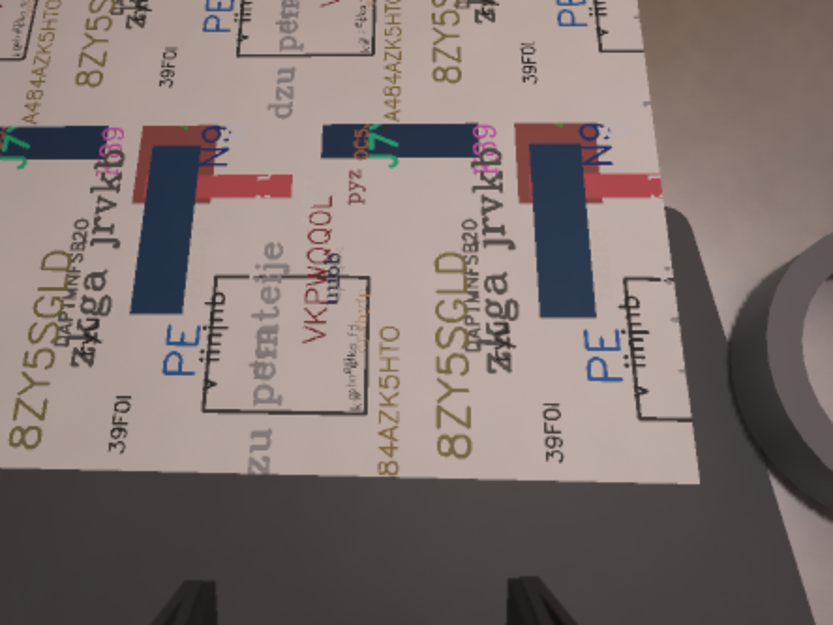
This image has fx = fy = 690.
How far is it from the fingertips to the sheet of paper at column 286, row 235, in cm?
The fingertips are 16.5 centimetres from the sheet of paper.
How far is it from the fingertips to the point at column 139, row 477, in cm?
The fingertips are 13.8 centimetres from the point at column 139, row 477.
